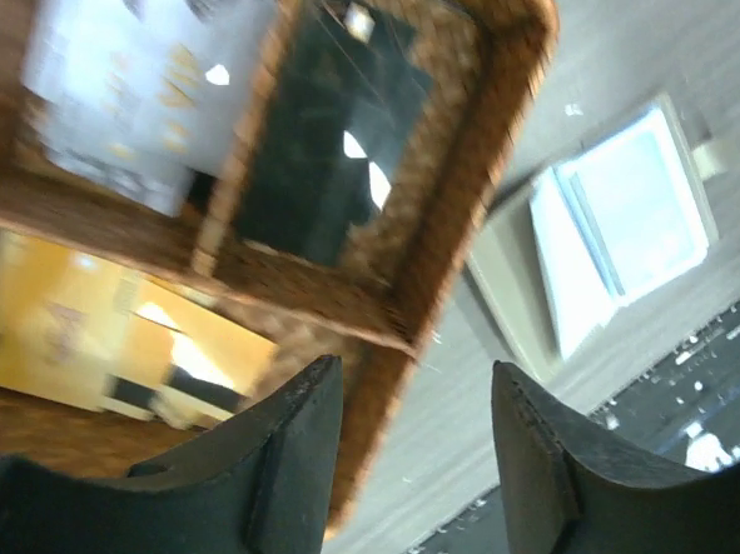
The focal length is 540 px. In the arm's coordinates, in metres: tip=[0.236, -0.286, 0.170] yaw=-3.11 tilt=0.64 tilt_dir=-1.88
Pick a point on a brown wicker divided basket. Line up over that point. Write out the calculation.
Brown wicker divided basket: at (354, 312)
Going straight down, the gripper lands at: (350, 265)
Offset right in the picture: about -0.004 m
Offset up in the picture: about -0.010 m
Picture right, in the arm's axes = (cos(yaw), sin(yaw)) = (cos(-3.11), sin(-3.11)) = (-1.000, -0.032)
Picture up, in the arm's axes = (-sin(yaw), cos(yaw)) = (0.032, -1.000)
Move = offset right * picture right + offset up * picture up = -0.004 * (-1.000, -0.032) + (-0.010) * (0.032, -1.000) = (0.004, 0.010) m
Target = tip + move = (0.236, -0.286) + (0.004, 0.010) = (0.240, -0.276) m
Length of the move = sqrt(0.004^2 + 0.010^2) = 0.011 m
Lined up before the move (within 0.02 m)? 0.011 < 0.02, so yes
